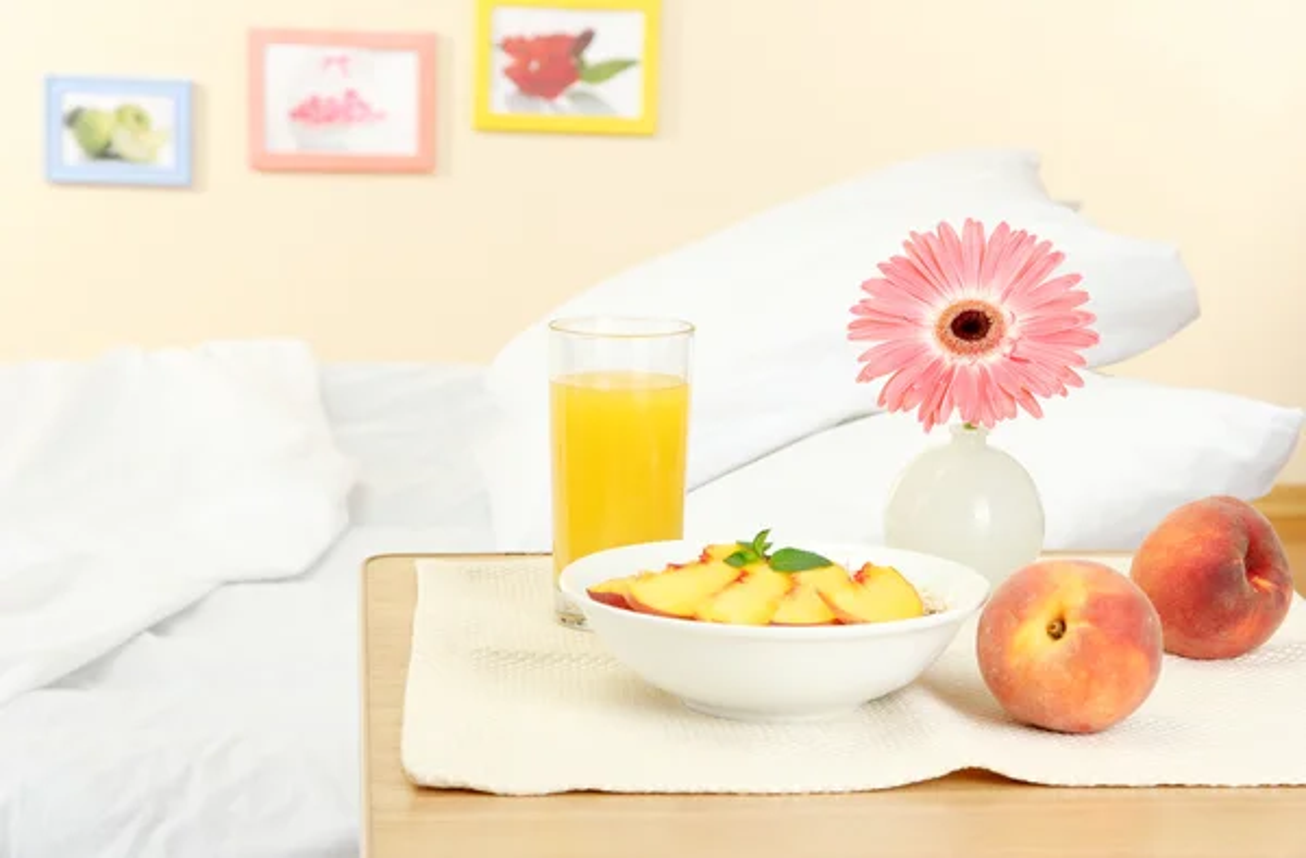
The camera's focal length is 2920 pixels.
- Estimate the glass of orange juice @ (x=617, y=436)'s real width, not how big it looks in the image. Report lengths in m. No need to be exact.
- approx. 0.06 metres
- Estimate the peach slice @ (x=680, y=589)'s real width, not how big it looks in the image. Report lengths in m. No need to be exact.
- approx. 0.02 metres
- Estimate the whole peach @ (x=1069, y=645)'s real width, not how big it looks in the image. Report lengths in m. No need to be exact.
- approx. 0.07 metres
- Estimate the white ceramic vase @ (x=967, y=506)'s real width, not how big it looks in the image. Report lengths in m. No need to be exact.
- approx. 0.07 metres
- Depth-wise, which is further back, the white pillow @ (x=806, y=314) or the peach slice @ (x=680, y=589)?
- the white pillow
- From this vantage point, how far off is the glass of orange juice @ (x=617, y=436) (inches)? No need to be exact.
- approx. 53 inches
